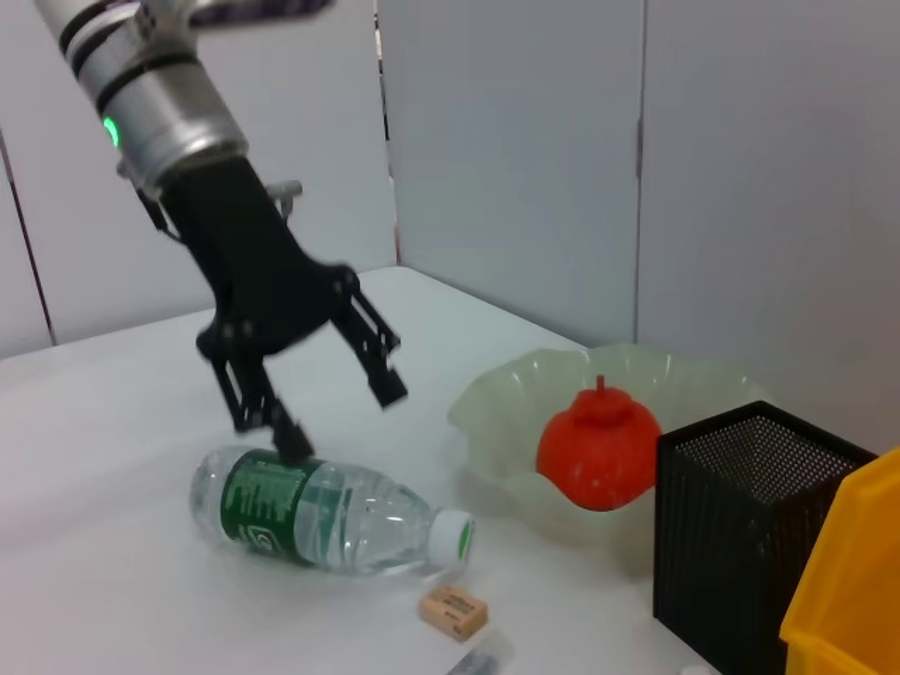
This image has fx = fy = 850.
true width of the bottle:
6.3 cm.
